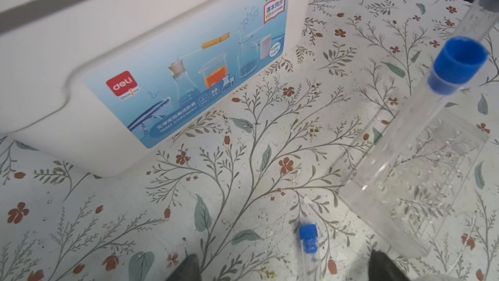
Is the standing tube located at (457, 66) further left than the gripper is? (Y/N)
N

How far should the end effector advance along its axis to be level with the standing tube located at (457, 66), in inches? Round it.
1in more.

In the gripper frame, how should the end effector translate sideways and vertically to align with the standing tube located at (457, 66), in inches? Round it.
You'd move 3in to the right and 3in up.

